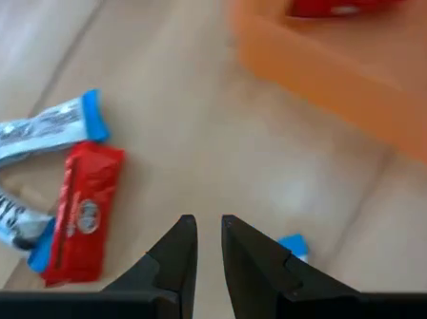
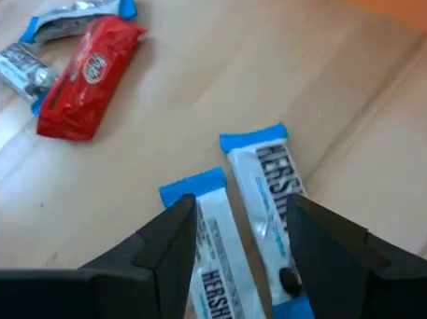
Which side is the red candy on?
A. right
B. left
B
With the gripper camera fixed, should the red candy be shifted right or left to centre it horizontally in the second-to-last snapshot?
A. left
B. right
B
